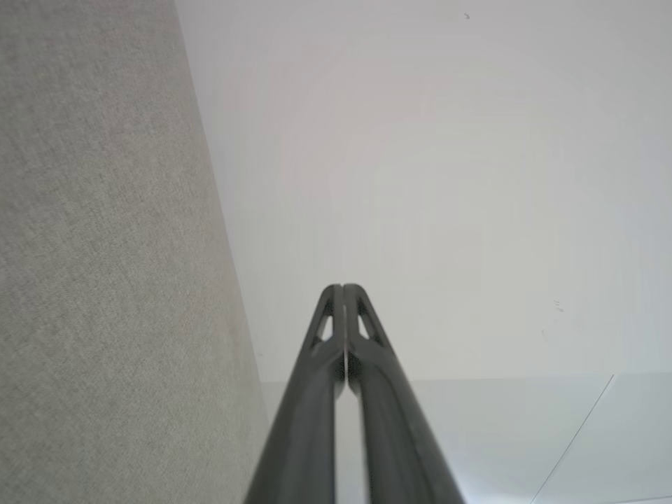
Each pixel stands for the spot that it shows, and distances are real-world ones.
The point at (514, 306) and the point at (234, 117) are 59.9 cm apart.
In camera coordinates, the point at (495, 274) has a depth of 61.5 cm.
The camera depth at the point at (514, 306) is 65.2 cm.
Looking through the camera, the point at (83, 178) is about 18.9 cm away.
The estimated distance from the point at (512, 123) to the point at (344, 115) is 23.9 cm.
